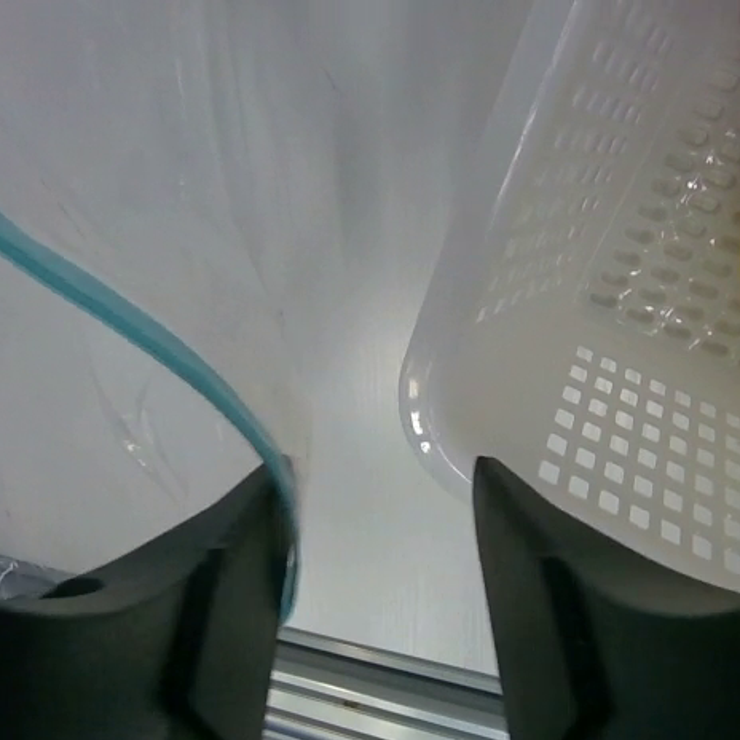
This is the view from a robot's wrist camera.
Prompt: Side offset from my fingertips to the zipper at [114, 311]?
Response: left: 0.150 m

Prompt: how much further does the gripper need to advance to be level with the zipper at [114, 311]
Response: 0.175 m

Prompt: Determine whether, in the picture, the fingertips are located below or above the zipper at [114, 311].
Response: below

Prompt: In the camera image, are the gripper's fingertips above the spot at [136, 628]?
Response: yes

